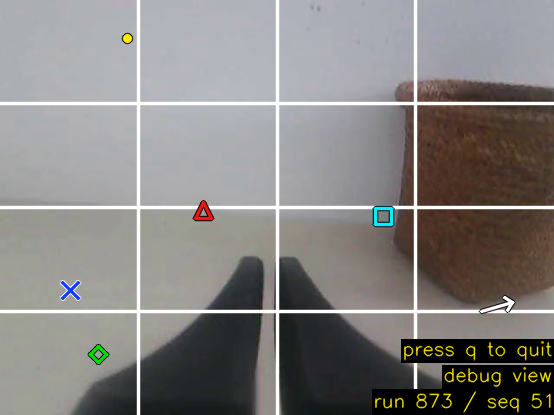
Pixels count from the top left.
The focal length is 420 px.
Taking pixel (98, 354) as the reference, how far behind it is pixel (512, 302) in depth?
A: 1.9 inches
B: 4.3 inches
B
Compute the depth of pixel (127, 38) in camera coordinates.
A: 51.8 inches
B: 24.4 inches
B
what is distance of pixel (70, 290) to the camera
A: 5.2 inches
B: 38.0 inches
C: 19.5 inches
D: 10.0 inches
C
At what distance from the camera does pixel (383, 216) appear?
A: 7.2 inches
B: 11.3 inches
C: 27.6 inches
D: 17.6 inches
C
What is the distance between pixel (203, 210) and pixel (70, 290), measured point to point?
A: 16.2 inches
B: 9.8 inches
B
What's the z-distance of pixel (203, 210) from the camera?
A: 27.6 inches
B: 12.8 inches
A
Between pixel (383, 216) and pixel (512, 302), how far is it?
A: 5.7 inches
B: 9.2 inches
B
